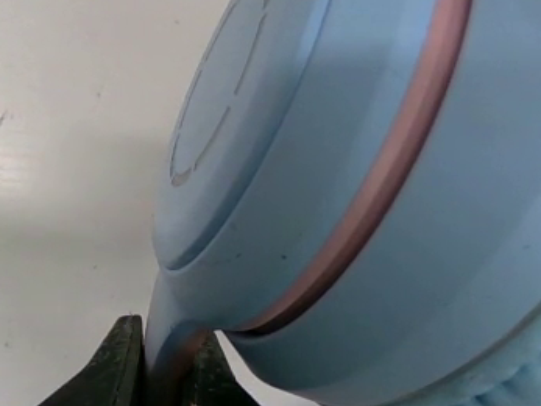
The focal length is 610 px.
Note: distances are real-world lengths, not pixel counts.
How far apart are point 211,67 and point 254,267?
53mm

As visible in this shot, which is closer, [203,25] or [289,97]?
[289,97]

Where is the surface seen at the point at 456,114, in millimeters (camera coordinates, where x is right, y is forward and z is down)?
(22, 76, -10)

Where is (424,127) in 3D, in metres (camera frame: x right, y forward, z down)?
(0.018, 0.077, -0.009)

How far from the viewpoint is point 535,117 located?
72mm

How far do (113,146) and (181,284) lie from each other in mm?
227

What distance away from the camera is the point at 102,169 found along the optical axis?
0.31 metres

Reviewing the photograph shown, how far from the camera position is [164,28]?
0.33 metres

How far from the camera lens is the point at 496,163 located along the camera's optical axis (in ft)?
0.24

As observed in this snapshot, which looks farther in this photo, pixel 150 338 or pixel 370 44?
pixel 150 338

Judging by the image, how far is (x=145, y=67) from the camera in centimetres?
32.5

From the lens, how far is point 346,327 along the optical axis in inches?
3.38

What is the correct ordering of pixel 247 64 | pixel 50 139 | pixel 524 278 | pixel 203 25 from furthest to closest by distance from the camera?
1. pixel 203 25
2. pixel 50 139
3. pixel 247 64
4. pixel 524 278

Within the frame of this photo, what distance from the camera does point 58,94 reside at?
304 mm

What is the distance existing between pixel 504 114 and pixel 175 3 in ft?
0.94

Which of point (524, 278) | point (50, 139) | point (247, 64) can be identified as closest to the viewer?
point (524, 278)

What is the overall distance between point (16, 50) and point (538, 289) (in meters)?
0.28

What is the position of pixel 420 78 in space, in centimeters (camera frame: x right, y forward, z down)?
(1.7, 7.7, -1.4)

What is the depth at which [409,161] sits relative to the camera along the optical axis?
78 millimetres

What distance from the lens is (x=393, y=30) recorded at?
0.08 m

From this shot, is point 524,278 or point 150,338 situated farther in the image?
point 150,338

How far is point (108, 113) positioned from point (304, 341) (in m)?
0.25

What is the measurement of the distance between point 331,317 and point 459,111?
0.104ft
